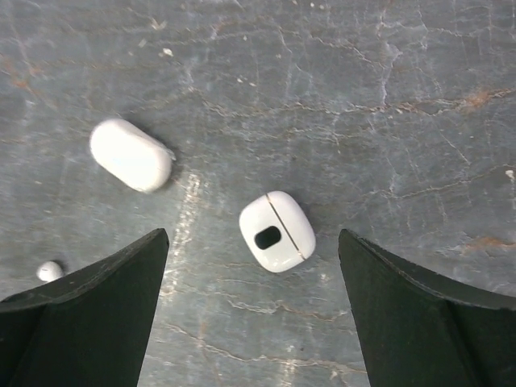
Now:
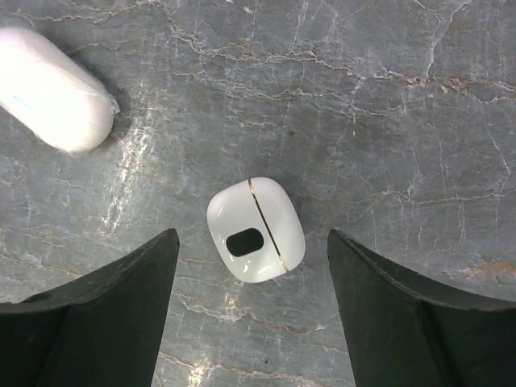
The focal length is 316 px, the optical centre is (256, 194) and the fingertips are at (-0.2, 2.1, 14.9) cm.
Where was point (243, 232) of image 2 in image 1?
[265, 230]
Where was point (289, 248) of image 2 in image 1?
[302, 239]
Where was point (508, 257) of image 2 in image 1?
[490, 232]
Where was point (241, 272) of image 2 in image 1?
[268, 262]
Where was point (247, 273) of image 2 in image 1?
[273, 263]
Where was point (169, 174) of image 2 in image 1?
[211, 200]
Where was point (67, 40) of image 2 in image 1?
[141, 122]
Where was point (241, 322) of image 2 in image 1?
[276, 313]
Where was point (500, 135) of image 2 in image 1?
[452, 136]
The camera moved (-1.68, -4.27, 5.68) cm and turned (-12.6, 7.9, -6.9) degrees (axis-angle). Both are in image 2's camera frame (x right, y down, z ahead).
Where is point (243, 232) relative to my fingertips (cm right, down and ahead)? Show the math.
Same point in image 1: (265, 230)
Lens distortion: small
Without the rotation = (265, 230) rotated by (12.6, -7.9, 6.9) degrees = (221, 158)
Disparity in y = 158 - 232 = -74 px
Pixels from centre = 158 - 194 = -36 px
Depth = (focal length × move down - pixels from centre × move ahead) / disparity = (316 × (-4.27) - (-36) × 5.68) / (-74) = (-1349.32 - (-204.48)) / (-74) = -1144.84 / (-74) = 15.5 cm
Right of the camera = (x - centre x) × depth / focal length = (243 - 256) × 15.5 / 316 = -0.6 cm
Down from the camera = (y - centre y) × depth / focal length = (232 - 194) × 15.5 / 316 = 1.9 cm
Offset = (right, down, depth) - fingertips = (-0.6, 1.9, 15.5) - (-0.2, 2.1, 14.9) = (-0.4, -0.2, 0.6) cm
Would the fingertips close on that exact spot? maybe
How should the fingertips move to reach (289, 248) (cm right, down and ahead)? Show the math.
Same point in image 1: (302, 239)
Lens distortion: small
Without the rotation = (302, 239) rotated by (12.6, -7.9, 6.9) degrees = (256, 172)
Disparity in y = 172 - 248 = -76 px
Pixels from centre = 172 - 194 = -22 px
Depth = (focal length × move down - pixels from centre × move ahead) / disparity = (316 × (-4.27) - (-22) × 5.68) / (-76) = (-1349.32 - (-124.96)) / (-76) = -1224.36 / (-76) = 16.1 cm
Right of the camera = (x - centre x) × depth / focal length = (289 - 256) × 16.1 / 316 = 1.7 cm
Down from the camera = (y - centre y) × depth / focal length = (248 - 194) × 16.1 / 316 = 2.8 cm
Offset = (right, down, depth) - fingertips = (1.7, 2.8, 16.1) - (-0.2, 2.1, 14.9) = (1.9, 0.7, 1.2) cm
Would the fingertips close on that exact spot? maybe
